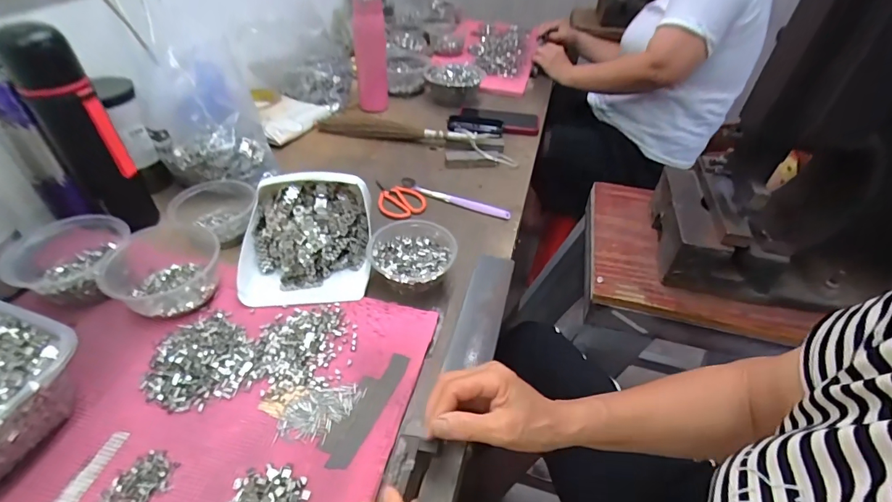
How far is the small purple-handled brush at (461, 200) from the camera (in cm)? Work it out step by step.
Opposite edges: (401, 182), (511, 218)
Actual size parallel to the image plane ≈ 17.9 cm
Apparent size = sqrt((511 - 401)^2 + (218 - 182)^2) = 116 px
Focal length ≈ 420 px
Depth = focal length * actual size / apparent size = 420 * 17.9 / 116 = 64.8 cm
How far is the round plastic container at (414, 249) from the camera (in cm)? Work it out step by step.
Opposite edges: (369, 253), (457, 253)
Actual size parallel to the image plane ≈ 10.7 cm
Apparent size = 457 - 369 = 88 px
Depth = focal length * actual size / apparent size = 420 * 10.7 / 88 = 51.1 cm
